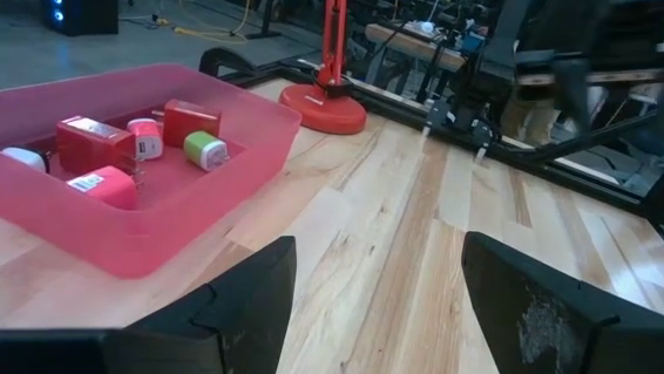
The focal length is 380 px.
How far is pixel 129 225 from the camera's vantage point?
23.9 cm

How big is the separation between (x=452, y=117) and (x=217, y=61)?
44.1cm

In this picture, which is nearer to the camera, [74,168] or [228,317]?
[228,317]

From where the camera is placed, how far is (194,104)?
1.452 ft

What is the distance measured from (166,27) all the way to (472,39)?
3513mm

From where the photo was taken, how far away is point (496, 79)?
62.3cm

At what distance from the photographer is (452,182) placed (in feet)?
1.844

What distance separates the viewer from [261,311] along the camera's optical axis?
0.248ft

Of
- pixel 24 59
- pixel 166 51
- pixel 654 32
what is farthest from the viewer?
pixel 166 51

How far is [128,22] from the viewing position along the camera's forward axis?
4.018 m

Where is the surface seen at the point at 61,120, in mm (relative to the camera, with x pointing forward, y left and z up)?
(368, 255, 63)

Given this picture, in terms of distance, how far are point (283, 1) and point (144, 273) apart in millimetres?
5997

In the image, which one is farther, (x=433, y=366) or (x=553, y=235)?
(x=553, y=235)

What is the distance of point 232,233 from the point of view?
1.126 feet

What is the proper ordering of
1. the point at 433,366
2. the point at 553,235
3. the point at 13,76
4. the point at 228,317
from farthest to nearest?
the point at 13,76, the point at 553,235, the point at 433,366, the point at 228,317

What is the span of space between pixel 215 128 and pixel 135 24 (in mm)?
4428

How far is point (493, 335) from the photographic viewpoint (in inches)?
3.42

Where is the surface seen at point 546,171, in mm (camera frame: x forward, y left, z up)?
(680, -396, 28)

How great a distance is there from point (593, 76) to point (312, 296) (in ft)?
1.062

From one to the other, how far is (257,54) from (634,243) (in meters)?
4.235

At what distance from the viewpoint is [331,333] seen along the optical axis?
0.918 ft

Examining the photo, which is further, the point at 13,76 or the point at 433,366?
the point at 13,76

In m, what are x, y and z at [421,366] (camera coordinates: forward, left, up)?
(0.274, -0.066, -0.131)
